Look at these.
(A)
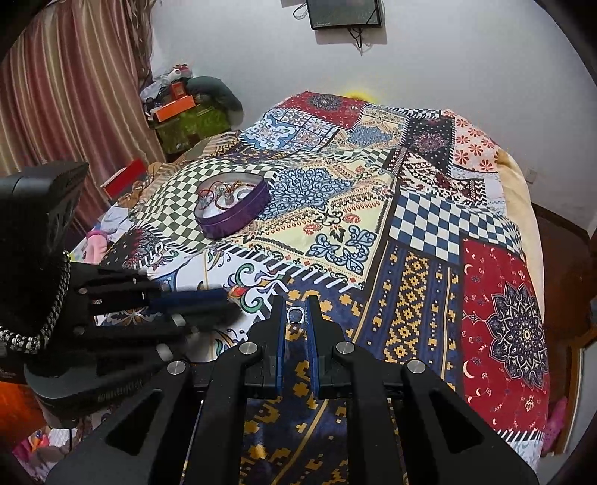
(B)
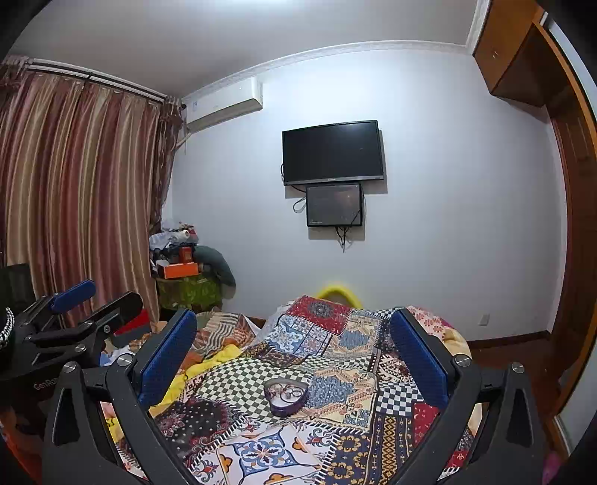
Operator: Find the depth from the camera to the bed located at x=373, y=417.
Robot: 13.6 in
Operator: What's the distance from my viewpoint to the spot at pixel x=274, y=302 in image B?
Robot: 74.4 in
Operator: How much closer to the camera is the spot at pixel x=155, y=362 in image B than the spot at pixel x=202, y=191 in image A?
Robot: 8.9 in
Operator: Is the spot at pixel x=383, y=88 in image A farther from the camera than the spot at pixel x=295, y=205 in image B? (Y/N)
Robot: N
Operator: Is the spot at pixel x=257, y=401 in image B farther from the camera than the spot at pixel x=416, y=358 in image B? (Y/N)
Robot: Y
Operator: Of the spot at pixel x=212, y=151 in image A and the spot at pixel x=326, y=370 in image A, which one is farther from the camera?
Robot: the spot at pixel x=212, y=151 in image A
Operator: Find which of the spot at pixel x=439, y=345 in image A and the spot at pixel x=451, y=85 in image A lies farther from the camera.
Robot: the spot at pixel x=451, y=85 in image A
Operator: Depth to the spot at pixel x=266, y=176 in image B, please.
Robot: 70.8 in
